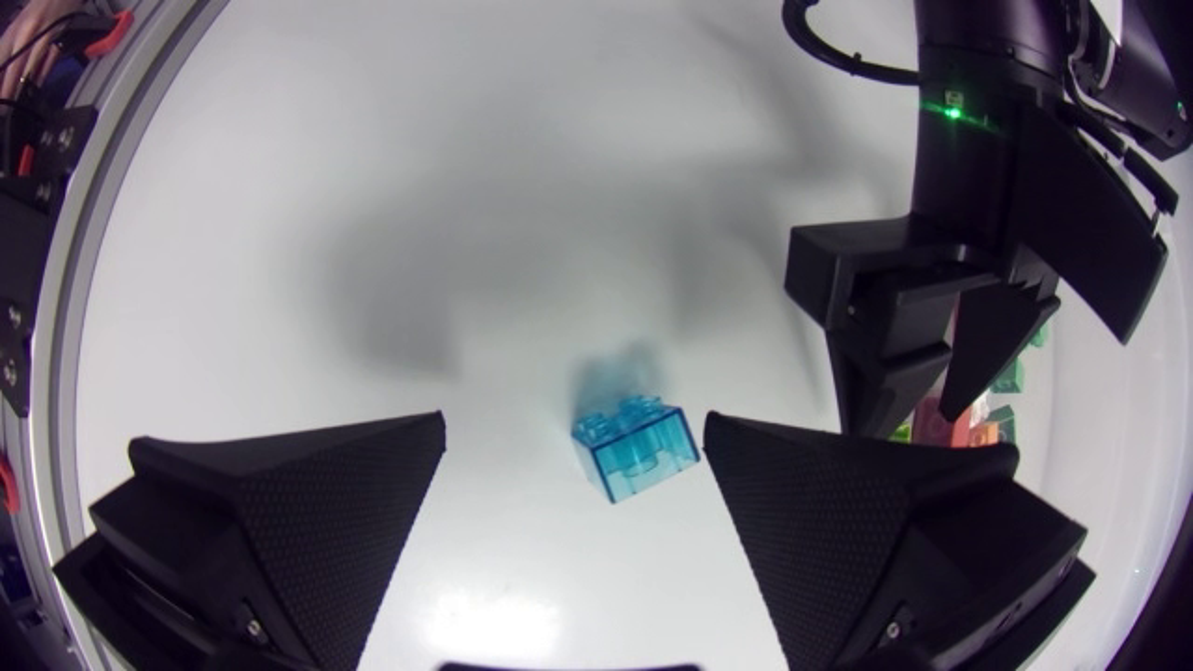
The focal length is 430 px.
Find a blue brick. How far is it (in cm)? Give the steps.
Location: (636, 448)
Edges: (585, 466), (684, 419)
Span in pixels = √((684 − 585)² + (466 − 419)²) = 110 px
Actual span ≈ 3.4 cm
Distance from the camera = focal length × actual span / span in pixels = 430 × 3.4 / 110 = 13.3 cm
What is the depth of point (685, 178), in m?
0.17
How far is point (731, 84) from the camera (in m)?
0.19
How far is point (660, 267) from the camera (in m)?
0.16
